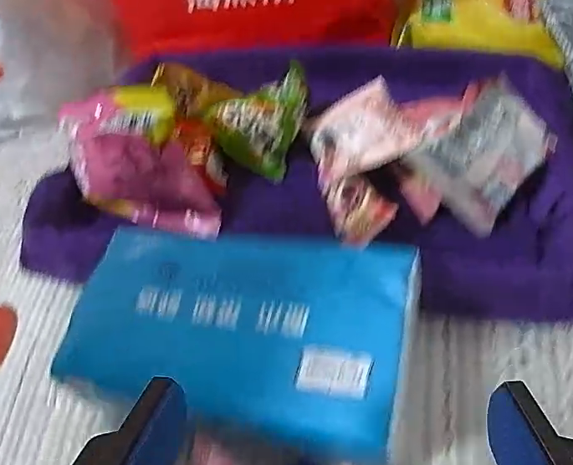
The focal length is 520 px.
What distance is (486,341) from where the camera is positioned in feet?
0.785

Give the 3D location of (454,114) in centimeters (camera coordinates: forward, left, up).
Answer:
(27.8, -9.5, 6.8)

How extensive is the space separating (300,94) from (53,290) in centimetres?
20.9

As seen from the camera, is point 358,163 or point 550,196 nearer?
point 550,196

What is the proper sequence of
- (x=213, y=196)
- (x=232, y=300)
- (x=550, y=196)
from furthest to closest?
(x=213, y=196), (x=550, y=196), (x=232, y=300)

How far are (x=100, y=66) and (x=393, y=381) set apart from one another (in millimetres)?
406

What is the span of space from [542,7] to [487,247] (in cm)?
20.8

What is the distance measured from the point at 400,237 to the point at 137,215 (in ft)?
0.546

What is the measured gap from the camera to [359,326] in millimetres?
194

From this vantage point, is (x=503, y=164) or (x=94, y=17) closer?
(x=503, y=164)

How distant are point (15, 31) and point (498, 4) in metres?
0.411

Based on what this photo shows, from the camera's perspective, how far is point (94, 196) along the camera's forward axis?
316 millimetres

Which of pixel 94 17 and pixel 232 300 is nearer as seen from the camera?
pixel 232 300

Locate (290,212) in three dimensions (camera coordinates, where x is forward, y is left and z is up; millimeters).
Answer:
(318, -3, 12)

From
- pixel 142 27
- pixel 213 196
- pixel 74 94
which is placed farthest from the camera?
pixel 74 94

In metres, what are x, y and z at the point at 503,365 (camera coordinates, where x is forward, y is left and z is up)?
(0.229, -0.105, -0.065)

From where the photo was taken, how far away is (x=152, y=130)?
285 millimetres

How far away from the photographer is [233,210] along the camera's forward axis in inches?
12.92

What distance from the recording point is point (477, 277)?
226 millimetres

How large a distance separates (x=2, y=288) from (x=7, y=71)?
0.668 ft

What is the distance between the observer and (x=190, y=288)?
22.0 cm

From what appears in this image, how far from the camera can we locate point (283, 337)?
0.646ft

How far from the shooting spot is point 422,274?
23.4cm
